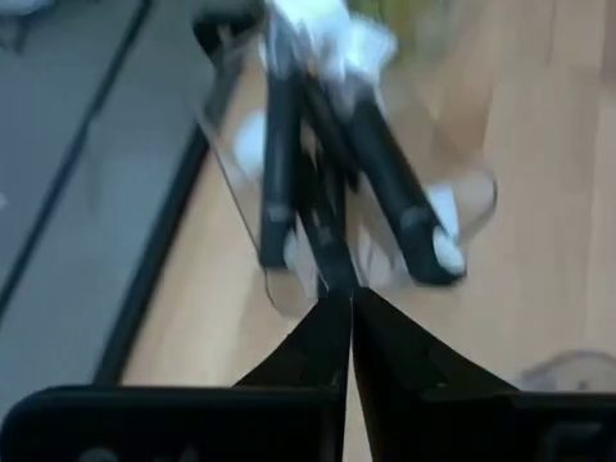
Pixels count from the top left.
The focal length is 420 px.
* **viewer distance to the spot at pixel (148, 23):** 1.97 metres.
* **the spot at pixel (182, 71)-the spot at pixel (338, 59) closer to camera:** The spot at pixel (338, 59).
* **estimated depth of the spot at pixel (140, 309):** 0.41 metres.
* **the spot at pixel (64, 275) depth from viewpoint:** 1.54 metres.
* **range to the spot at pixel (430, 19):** 0.42 metres.
